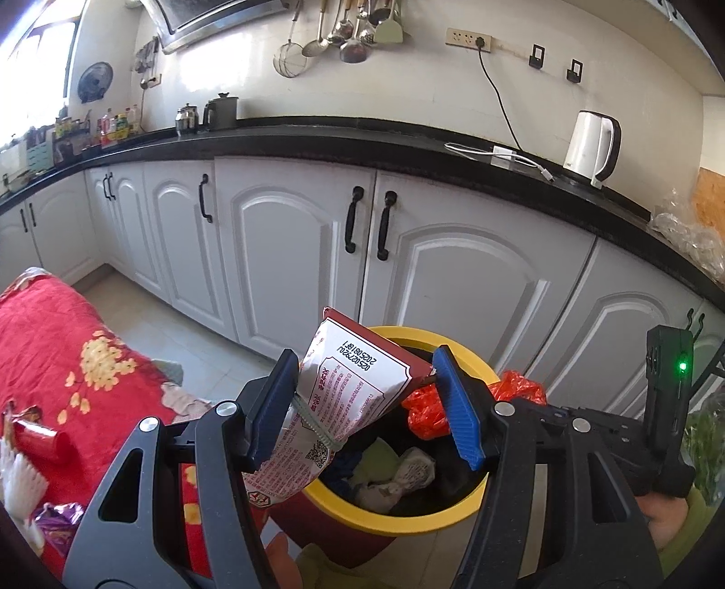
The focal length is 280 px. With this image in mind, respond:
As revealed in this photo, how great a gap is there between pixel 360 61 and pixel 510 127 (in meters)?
0.570

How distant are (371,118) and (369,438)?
96.9 cm

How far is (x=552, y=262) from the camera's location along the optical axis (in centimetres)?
38.7

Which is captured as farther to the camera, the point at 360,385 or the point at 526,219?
the point at 526,219

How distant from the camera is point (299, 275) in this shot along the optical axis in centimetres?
60.0

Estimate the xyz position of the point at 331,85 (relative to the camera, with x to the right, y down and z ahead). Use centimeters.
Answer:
(-11.5, -76.6, 84.3)

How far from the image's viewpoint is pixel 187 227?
0.669 meters

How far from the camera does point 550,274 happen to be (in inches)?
15.67

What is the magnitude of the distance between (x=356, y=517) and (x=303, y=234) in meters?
0.488

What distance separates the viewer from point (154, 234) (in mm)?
762

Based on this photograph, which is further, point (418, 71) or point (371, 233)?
point (418, 71)

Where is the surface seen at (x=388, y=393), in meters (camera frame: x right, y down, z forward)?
(0.010, 0.038, 0.097)

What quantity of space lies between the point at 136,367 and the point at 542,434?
0.308m

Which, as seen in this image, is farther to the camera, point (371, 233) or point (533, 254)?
point (371, 233)

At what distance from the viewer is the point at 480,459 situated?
2.33 inches

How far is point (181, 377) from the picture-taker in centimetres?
27.8

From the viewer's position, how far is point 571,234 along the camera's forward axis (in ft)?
1.153

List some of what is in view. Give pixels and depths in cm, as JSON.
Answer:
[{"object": "red-and-white snack packet", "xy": [358, 389], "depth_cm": 10.2}]
